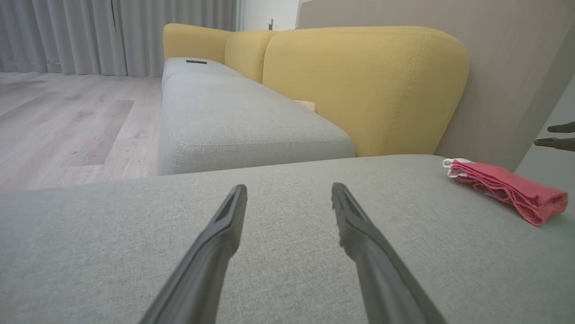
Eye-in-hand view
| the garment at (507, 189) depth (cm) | 33 |
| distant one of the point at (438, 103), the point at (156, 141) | point at (156, 141) |
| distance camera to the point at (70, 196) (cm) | 23 |
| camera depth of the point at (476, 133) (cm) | 70 |
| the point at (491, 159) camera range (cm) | 67 |
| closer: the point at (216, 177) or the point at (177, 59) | point at (216, 177) |
